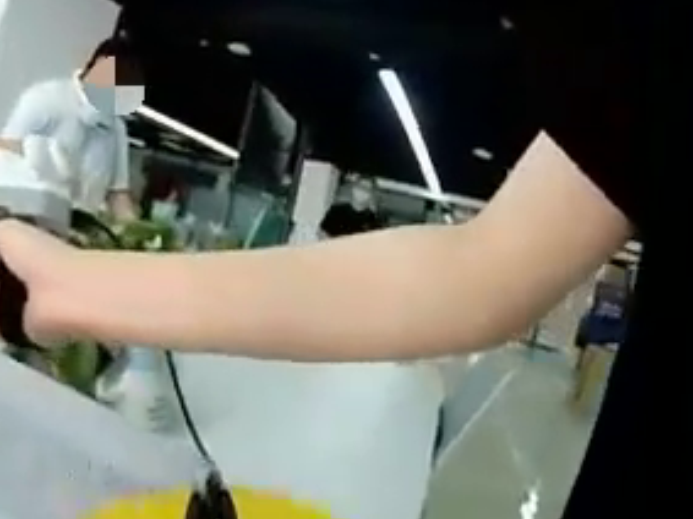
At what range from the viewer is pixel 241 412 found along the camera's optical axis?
2.881ft

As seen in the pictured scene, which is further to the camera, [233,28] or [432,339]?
[233,28]

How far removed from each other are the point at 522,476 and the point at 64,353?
10.385ft

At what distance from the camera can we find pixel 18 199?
0.265 meters

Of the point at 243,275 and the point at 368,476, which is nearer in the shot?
the point at 243,275

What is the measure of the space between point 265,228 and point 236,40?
2618 millimetres

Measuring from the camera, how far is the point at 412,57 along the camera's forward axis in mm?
3773

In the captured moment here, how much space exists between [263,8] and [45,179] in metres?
3.572

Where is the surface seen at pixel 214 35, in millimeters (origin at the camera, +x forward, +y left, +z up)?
(3827, 1006, 1820)

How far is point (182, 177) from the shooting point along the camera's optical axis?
215.04 inches

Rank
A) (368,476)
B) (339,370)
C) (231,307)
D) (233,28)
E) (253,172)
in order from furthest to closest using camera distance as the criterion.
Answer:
(233,28) > (253,172) > (339,370) > (368,476) > (231,307)

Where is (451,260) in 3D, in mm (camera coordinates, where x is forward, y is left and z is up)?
(298, -61, -1)

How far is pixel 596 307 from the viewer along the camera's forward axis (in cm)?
597.4

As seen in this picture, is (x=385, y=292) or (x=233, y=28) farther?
(x=233, y=28)

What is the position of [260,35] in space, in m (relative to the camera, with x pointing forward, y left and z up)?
(3.768, 0.613, 1.756)

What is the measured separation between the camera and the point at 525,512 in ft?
8.276

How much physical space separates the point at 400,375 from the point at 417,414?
36.6cm

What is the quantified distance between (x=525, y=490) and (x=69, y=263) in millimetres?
3199

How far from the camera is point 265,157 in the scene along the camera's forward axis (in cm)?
198.1

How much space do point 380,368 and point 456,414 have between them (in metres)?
0.503

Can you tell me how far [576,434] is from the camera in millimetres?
4099

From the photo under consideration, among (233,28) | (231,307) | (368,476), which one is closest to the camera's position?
(231,307)

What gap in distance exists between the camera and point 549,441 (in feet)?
12.453
